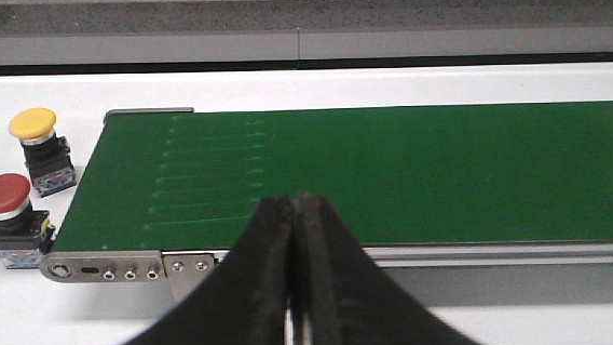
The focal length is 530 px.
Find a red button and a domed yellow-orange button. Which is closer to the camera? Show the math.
Red button: pixel (3, 193), depth ≈ 38.7 cm
Domed yellow-orange button: pixel (35, 122), depth ≈ 45.4 cm
Compare the depths: 38.7 < 45.4
Answer: red button
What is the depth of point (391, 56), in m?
0.639
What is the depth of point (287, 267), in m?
0.095
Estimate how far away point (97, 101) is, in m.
0.602
